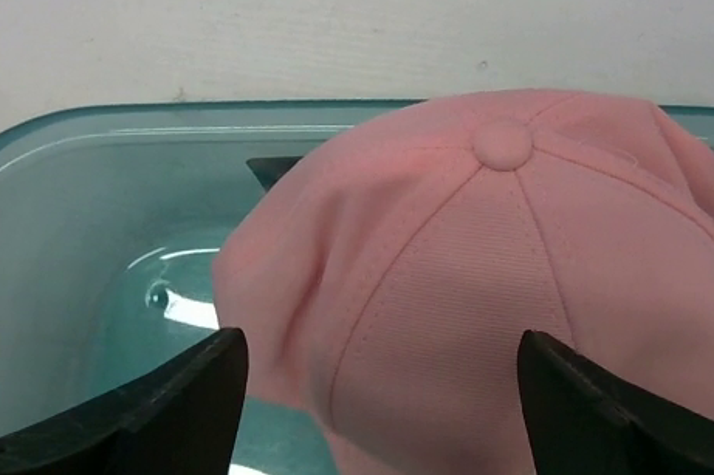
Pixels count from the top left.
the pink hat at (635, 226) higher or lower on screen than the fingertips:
Higher.
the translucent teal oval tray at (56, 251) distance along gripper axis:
7.3 centimetres.
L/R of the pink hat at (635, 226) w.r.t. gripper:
Right.
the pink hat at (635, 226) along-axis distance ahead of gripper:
2.2 centimetres.
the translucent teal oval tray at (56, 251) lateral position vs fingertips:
Left 12.5 centimetres.
